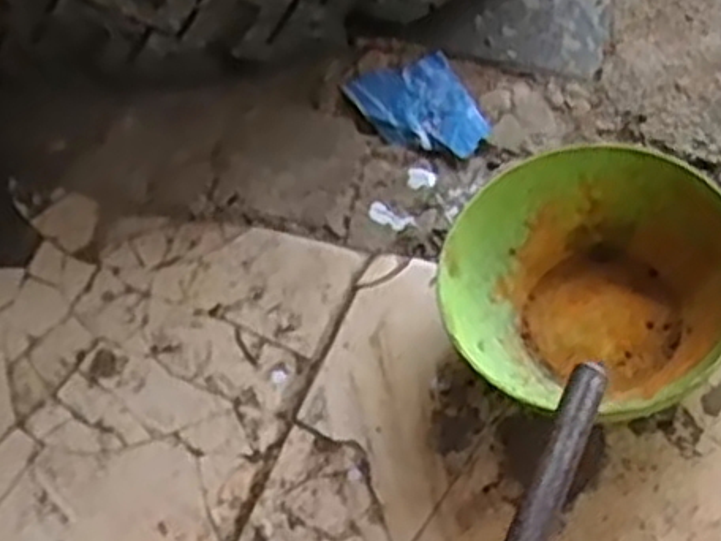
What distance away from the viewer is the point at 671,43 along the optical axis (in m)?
0.795

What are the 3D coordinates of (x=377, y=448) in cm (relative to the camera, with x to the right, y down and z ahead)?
(1.3, 11.5, 68.0)

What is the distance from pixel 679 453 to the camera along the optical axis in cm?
62.4

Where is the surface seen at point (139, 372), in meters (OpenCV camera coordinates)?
(-0.143, 0.070, 0.756)

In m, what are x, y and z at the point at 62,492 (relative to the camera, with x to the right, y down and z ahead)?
(-0.183, 0.142, 0.721)

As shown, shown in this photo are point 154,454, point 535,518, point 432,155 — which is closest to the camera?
point 535,518

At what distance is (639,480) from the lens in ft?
2.044

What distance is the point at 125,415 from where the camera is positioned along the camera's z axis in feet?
2.427

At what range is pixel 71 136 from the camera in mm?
876

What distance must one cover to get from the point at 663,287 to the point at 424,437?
0.191m

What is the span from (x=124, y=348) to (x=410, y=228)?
0.695 ft

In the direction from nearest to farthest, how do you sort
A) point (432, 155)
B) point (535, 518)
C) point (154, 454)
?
point (535, 518)
point (154, 454)
point (432, 155)

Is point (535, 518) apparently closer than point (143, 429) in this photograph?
Yes

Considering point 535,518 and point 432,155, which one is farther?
point 432,155

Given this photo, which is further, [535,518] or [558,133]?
[558,133]

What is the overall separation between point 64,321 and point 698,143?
0.473 metres

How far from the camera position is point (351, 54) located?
2.791 ft

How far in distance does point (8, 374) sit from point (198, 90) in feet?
0.841

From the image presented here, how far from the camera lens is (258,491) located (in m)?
0.687

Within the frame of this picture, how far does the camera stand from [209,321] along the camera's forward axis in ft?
2.498

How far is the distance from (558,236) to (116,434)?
0.321m

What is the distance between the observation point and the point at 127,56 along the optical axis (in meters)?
0.798

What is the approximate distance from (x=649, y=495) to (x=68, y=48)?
1.662 feet
